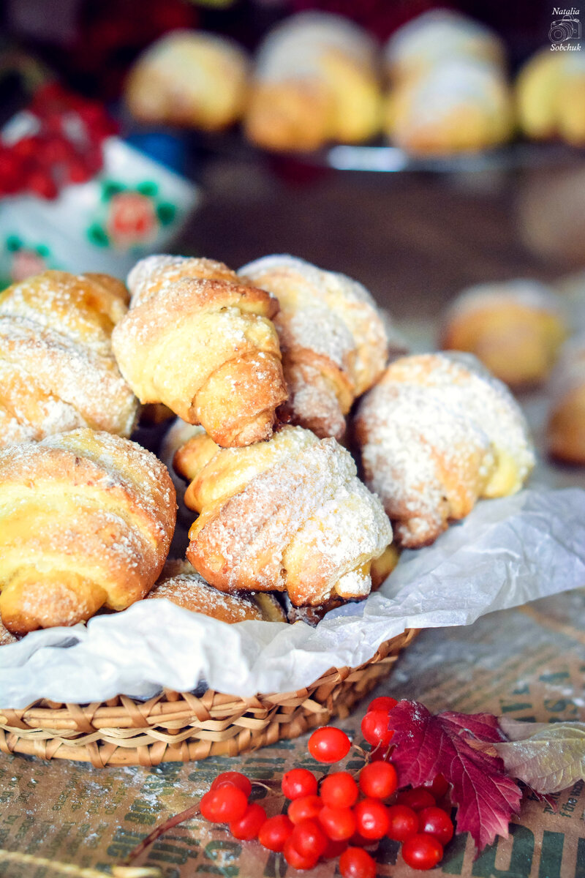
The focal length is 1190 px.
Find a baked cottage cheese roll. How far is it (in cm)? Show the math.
Location: (281, 516)
Edge pixels: (175, 464), (382, 553)
Size in the image = √((382 − 175)² + (553 − 464)²) = 225 px
Actual size ≈ 6.2 cm
Distance from the camera = focal length × actual size ÷ size in the image = 1190 × 6.2 ÷ 225 = 32.8 cm
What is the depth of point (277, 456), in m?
0.329
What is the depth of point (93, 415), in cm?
34.9
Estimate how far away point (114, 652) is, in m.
0.306
